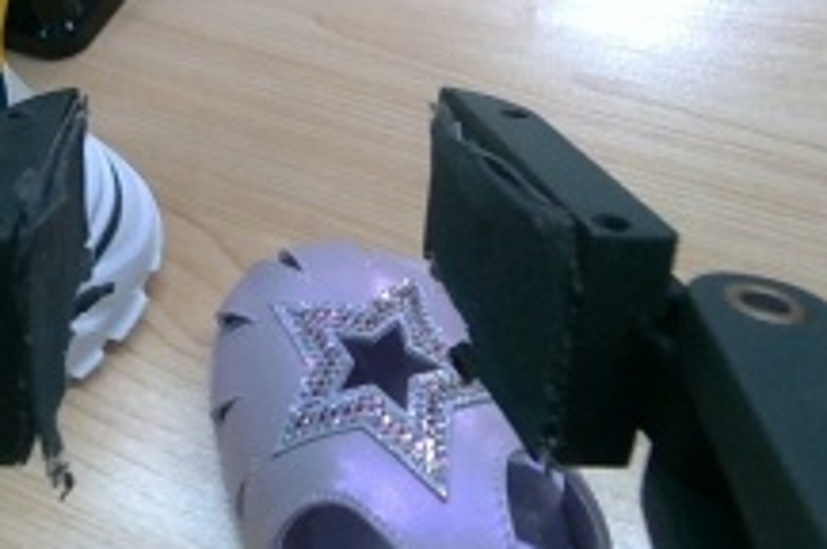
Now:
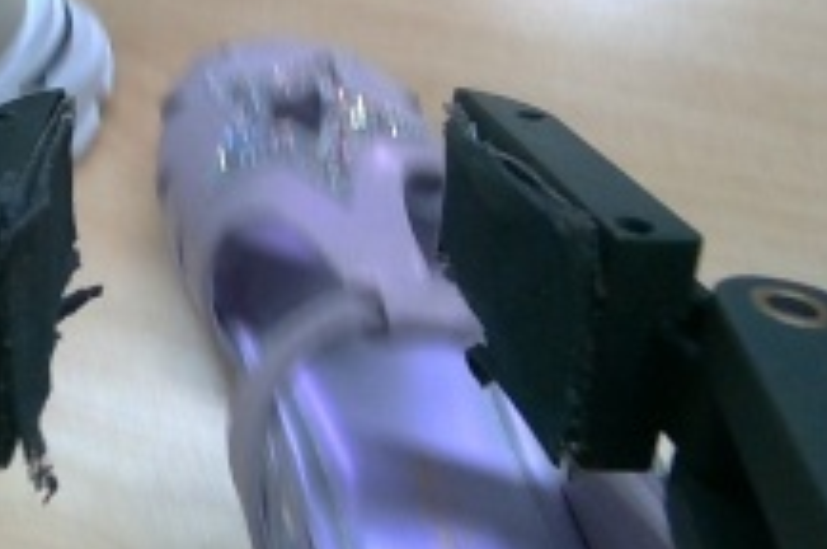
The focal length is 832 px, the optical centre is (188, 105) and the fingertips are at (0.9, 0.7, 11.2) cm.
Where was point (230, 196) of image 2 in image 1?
[302, 459]
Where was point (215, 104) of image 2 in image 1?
[282, 330]
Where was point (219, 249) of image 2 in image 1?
[289, 525]
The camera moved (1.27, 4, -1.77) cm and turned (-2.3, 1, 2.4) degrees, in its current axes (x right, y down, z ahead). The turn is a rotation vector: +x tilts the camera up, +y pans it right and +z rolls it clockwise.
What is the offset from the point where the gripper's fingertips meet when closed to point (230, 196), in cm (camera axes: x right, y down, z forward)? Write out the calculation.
In image 1: (302, 459)
Lens distortion: small
With the camera's turn undone = (302, 459) rotated by (2.3, -1, -2.4) degrees = (299, 415)
Disparity in y = 415 − 196 = 219 px
Pixels from centre = 415 − 105 = 310 px
Depth = (focal length × move down − pixels from centre × move ahead) ÷ disparity = (832 × 4 − 310 × (-1.77)) ÷ 219 = (3328 − (-548.7)) ÷ 219 = 3876.7 ÷ 219 = 17.7 cm
Right of the camera = (x − centre x) × depth ÷ focal length = (230 − 188) × 17.7 ÷ 832 = 0.9 cm
Down from the camera = (y − centre y) × depth ÷ focal length = (196 − 105) × 17.7 ÷ 832 = 1.9 cm
Offset = (right, down, depth) − fingertips = (0.9, 1.9, 17.7) − (0.9, 0.7, 11.2) = (0.0, 1.2, 6.5) cm
If I closed now, would that point be between the fingertips? no
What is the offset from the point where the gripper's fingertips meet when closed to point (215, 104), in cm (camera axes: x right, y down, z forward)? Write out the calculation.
In image 1: (282, 330)
Lens distortion: small
With the camera's turn undone = (282, 330) rotated by (2.3, -1, -2.4) degrees = (275, 290)
Disparity in y = 290 − 104 = 186 px
Pixels from centre = 290 − 105 = 185 px
Depth = (focal length × move down − pixels from centre × move ahead) ÷ disparity = (832 × 4 − 185 × (-1.77)) ÷ 186 = (3328 − (-327.45)) ÷ 186 = 3655.45 ÷ 186 = 19.7 cm
Right of the camera = (x − centre x) × depth ÷ focal length = (215 − 188) × 19.7 ÷ 832 = 0.6 cm
Down from the camera = (y − centre y) × depth ÷ focal length = (104 − 105) × 19.7 ÷ 832 = 0.0 cm
Offset = (right, down, depth) − fingertips = (0.6, 0.0, 19.7) − (0.9, 0.7, 11.2) = (-0.3, -0.7, 8.5) cm
If I closed now, would that point be between the fingertips? no
